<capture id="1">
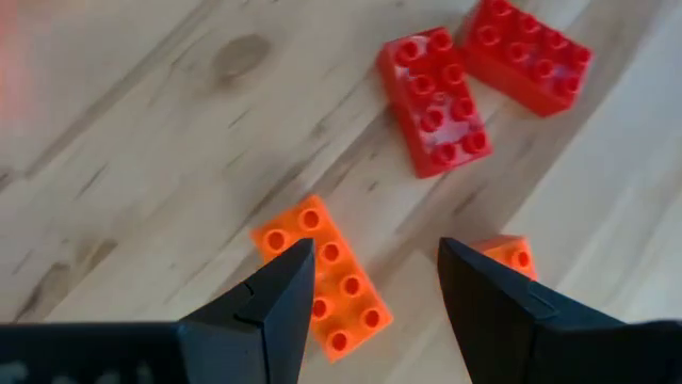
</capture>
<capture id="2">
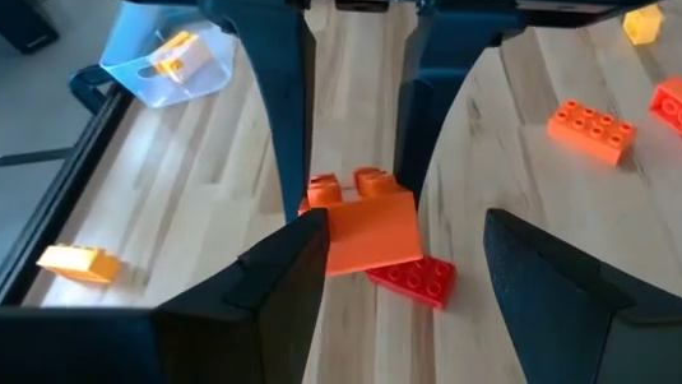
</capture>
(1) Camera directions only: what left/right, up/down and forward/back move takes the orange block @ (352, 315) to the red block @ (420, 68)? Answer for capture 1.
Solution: Right: 3.1 centimeters, up: 10.6 centimeters and forward: 1.2 centimeters
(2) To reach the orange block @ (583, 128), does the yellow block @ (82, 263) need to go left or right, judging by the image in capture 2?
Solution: Right
